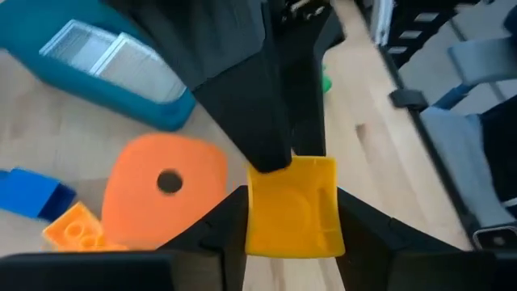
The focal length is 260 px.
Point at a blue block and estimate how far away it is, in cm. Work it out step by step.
Position in the image: (28, 194)
Endpoints: (27, 216), (40, 175)
Size in the image = √((40 − 27)² + (216 − 175)²) = 43 px
Physical size ≈ 3.2 cm
Distance = focal length × physical size / size in the image = 260 × 3.2 / 43 = 19.3 cm
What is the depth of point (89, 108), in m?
0.28
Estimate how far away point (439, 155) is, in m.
0.34
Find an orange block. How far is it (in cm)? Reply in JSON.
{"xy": [77, 230], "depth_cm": 20.7}
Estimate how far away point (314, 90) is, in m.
0.12
